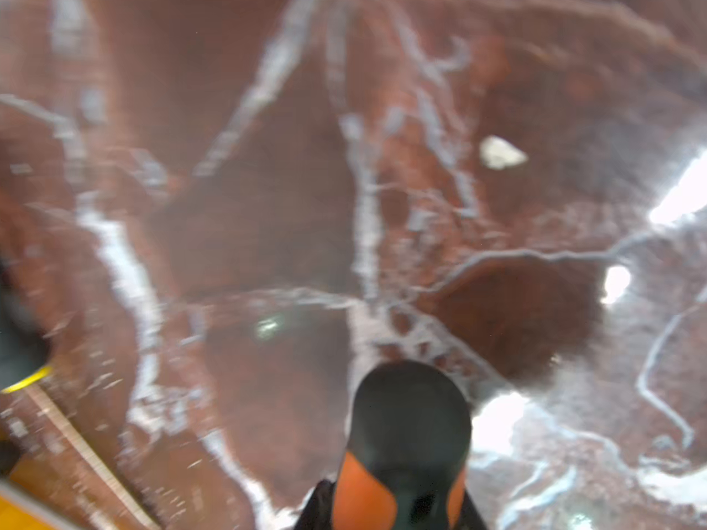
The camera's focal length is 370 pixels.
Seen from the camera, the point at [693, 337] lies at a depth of 0.072 meters.
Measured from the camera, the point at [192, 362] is 0.130 meters away.
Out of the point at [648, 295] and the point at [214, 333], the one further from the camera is the point at [214, 333].
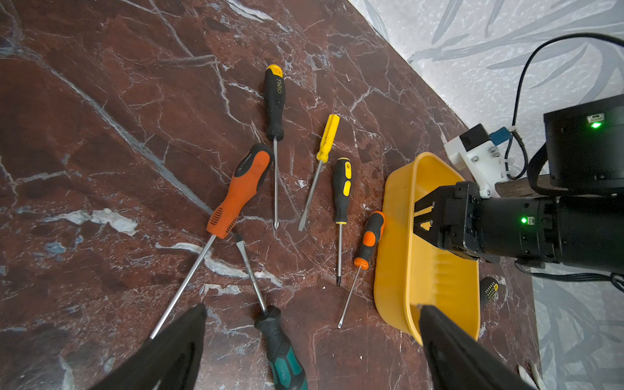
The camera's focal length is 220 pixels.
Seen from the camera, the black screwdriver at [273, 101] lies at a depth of 0.258 meters.
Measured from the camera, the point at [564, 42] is 0.413 meters away.
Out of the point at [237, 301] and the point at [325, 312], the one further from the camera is the point at [325, 312].
